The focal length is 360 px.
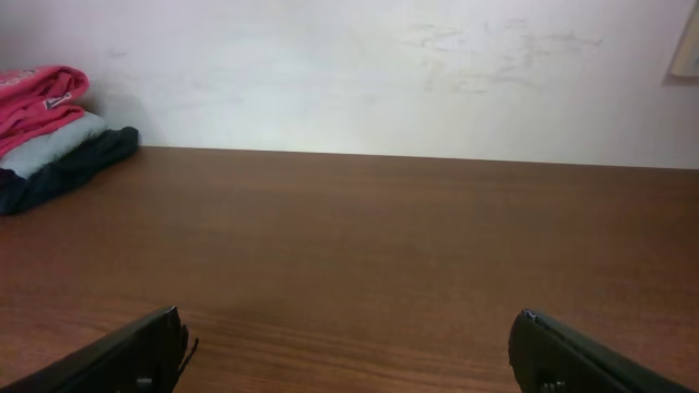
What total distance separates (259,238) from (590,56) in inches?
20.35

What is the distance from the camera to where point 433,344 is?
0.286 meters

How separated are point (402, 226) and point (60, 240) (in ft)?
1.361

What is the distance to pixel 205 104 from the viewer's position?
0.638 meters

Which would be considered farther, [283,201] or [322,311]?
[283,201]

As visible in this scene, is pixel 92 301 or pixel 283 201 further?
pixel 283 201

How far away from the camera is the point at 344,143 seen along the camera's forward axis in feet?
2.056

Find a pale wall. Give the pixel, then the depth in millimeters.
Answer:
[382, 66], 552 millimeters

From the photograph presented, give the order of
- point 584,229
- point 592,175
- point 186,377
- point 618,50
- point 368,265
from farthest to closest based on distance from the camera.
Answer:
point 592,175 > point 618,50 > point 584,229 > point 368,265 > point 186,377

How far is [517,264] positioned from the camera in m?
0.366

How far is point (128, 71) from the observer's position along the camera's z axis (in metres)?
0.637

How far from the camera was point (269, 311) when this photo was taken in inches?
12.60

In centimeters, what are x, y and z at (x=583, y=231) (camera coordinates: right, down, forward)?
(27.8, 4.3, 41.2)

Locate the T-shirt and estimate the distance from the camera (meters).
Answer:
[34,93], 0.535 meters

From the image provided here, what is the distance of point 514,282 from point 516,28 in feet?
1.185

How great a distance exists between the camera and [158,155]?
0.654m

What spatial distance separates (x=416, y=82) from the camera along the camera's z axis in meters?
0.555

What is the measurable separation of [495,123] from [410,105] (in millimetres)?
139

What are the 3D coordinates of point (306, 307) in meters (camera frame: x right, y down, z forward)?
(-0.037, 0.103, 0.324)
